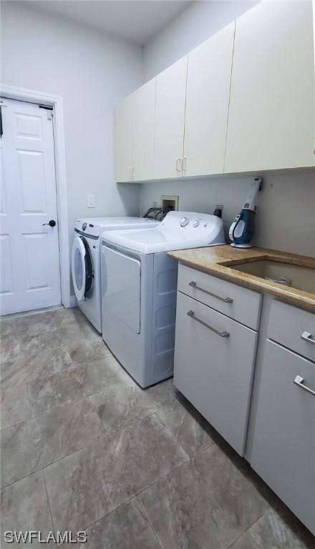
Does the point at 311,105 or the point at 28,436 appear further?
the point at 28,436

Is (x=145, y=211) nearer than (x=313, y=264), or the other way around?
(x=313, y=264)

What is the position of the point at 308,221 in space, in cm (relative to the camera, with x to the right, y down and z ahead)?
(83, -29, 146)

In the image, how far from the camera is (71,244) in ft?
9.22

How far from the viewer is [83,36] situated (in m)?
2.45

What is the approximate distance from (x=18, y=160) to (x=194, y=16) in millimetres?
1890

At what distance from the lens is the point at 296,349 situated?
90 cm

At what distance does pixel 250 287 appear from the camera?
1.03 metres

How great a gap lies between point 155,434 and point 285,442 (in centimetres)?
70

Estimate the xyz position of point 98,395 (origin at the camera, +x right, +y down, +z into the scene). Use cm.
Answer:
(-38, 77, 169)

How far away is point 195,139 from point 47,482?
2.00 m

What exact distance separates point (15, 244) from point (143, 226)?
1.32m

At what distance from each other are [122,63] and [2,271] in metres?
2.43

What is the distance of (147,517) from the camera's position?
105 cm

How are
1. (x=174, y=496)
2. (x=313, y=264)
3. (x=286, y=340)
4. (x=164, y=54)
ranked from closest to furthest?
(x=286, y=340) < (x=174, y=496) < (x=313, y=264) < (x=164, y=54)

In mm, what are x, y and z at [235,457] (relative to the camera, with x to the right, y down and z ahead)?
(380, 896, 1298)

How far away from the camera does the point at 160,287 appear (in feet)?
5.21

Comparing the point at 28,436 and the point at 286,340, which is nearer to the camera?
the point at 286,340

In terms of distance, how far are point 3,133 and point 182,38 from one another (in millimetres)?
1744

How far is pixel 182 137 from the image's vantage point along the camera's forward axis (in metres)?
1.82

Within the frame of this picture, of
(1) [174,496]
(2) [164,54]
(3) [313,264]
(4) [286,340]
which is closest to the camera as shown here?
(4) [286,340]

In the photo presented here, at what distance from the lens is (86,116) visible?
8.62ft

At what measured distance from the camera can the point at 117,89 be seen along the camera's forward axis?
2729 mm
